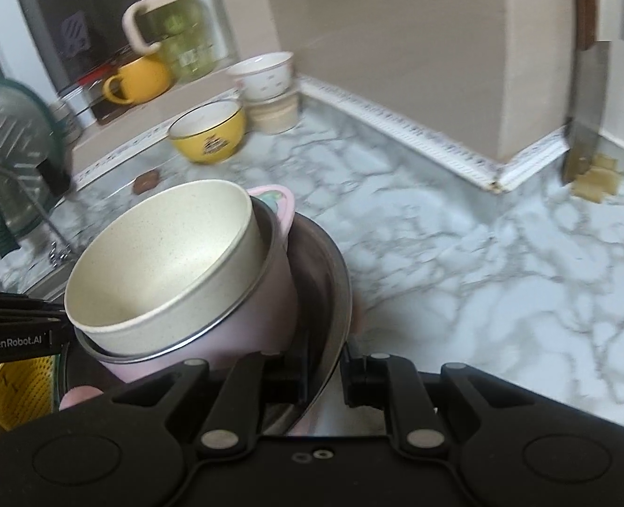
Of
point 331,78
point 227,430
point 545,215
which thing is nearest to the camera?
point 227,430

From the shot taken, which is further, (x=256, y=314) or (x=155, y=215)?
(x=155, y=215)

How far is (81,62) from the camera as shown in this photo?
0.478 m

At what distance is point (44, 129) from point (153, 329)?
1.828 feet

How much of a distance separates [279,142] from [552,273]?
0.453 metres

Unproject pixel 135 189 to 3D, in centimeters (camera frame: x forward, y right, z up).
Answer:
(55.8, -31.4, 11.3)

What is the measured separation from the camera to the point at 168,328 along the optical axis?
0.111 m

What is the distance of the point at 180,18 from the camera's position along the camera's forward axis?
485mm

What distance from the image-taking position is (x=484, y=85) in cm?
26.1

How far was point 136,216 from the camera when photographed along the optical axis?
0.177m

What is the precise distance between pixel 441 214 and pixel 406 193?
55 mm

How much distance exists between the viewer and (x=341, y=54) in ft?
1.426

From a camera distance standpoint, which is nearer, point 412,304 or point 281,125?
point 412,304

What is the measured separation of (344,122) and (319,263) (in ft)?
1.337

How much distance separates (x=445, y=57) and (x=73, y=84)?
650 millimetres

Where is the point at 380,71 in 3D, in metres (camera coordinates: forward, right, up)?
(0.383, 0.083, 0.226)

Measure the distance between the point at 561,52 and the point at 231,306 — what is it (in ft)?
1.268

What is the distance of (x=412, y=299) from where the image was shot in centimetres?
31.0

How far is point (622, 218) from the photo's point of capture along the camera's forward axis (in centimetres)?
30.8

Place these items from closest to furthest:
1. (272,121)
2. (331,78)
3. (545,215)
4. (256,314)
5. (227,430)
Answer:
(227,430) < (256,314) < (545,215) < (331,78) < (272,121)

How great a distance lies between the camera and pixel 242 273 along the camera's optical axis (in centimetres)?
12.7

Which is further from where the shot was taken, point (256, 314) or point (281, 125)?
point (281, 125)

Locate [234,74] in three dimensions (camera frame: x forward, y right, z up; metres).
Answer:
(0.494, -0.125, 0.284)
